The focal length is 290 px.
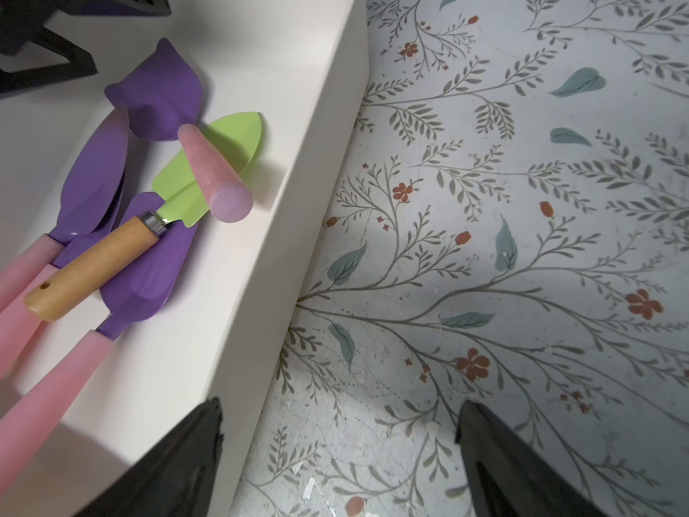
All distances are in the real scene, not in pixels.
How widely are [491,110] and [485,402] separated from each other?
0.174 metres

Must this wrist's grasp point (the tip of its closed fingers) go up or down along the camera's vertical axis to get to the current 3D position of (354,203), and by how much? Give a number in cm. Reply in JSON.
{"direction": "up", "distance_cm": 8.4}

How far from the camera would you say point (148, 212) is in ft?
0.664

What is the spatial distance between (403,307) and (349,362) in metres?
0.045

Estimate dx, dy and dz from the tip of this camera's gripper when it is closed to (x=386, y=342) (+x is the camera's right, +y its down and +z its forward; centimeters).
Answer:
(2.5, -0.3, 7.7)

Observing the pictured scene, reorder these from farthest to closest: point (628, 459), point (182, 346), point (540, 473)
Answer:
point (182, 346)
point (628, 459)
point (540, 473)

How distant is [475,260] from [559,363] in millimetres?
65

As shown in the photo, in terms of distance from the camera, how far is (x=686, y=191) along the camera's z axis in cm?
16.1

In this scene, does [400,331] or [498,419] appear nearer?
[498,419]

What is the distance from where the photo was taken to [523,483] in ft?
0.232

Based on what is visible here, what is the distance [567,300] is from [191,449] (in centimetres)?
18.4

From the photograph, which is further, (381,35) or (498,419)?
(381,35)

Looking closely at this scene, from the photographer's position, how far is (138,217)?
0.198 meters

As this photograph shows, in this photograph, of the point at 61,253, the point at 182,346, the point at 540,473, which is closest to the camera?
the point at 540,473

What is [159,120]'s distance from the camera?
23.2 centimetres

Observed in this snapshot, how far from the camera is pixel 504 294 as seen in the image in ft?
0.548

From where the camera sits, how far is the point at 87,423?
7.50 inches

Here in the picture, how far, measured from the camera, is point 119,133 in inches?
8.57

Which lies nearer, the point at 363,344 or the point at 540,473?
the point at 540,473

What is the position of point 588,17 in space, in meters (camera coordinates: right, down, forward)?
(0.171, -0.157, 0.201)

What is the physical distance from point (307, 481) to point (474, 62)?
27.9 centimetres

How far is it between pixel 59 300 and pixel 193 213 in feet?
0.301

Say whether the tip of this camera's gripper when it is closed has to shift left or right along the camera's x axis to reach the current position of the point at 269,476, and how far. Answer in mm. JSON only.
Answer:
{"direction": "left", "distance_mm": 43}

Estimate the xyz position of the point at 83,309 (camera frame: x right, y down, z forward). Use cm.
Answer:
(-19.1, 3.5, 21.2)

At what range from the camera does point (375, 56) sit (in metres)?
0.229

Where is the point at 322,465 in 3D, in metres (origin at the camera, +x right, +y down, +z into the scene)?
(-0.012, 0.107, 0.163)

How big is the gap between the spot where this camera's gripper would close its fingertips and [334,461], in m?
0.087
